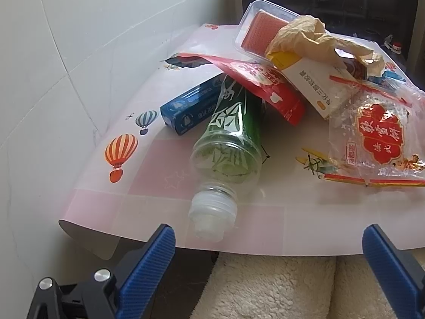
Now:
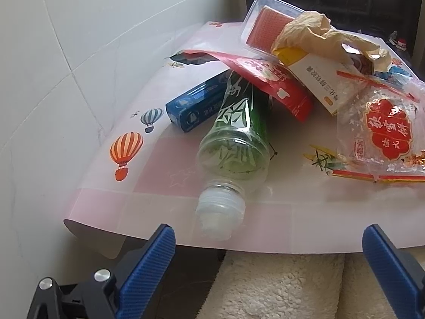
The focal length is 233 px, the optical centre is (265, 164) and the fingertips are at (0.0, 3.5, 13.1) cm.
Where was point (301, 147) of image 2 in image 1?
[293, 150]
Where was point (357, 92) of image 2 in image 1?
[349, 96]
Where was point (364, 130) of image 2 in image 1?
[355, 134]
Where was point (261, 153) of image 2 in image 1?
[253, 157]
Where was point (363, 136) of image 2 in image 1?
[355, 140]
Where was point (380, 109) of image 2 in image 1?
[373, 113]
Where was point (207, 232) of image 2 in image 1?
[201, 234]
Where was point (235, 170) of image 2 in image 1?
[228, 173]
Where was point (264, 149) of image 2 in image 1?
[256, 153]
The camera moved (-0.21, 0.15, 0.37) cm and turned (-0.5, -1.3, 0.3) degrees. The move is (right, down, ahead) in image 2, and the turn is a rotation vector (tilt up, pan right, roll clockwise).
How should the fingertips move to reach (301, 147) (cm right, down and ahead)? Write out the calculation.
Same point in image 1: (293, 150)
Lens distortion: small
Corrected for the turn = (293, 150) rotated by (0.5, 1.3, -0.3) degrees = (298, 148)
Parallax in x = 298 − 301 = -3 px, too small to triangulate
Estimated depth ≈ 28.4 cm
Right of the camera = (x − centre x) × depth ÷ focal length = (301 − 265) × 28.4 ÷ 233 = 4.4 cm
Down from the camera = (y − centre y) × depth ÷ focal length = (147 − 164) × 28.4 ÷ 233 = -2.1 cm
Offset = (right, down, depth) − fingertips = (4.4, -2.1, 28.4) − (0.0, 3.5, 13.1) = (4.4, -5.6, 15.3) cm
If I closed now, would that point be between the fingertips? no
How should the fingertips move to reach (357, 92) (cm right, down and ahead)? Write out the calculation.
Same point in image 1: (349, 96)
Lens distortion: too large to triangulate
Estimated depth ≈ 26.6 cm
Right of the camera ≈ 11.5 cm
Down from the camera ≈ -9.0 cm
Offset = (right, down, depth) − fingertips = (11.5, -9.0, 26.6) − (0.0, 3.5, 13.1) = (11.5, -12.5, 13.5) cm
If I closed now, would that point be between the fingertips? no
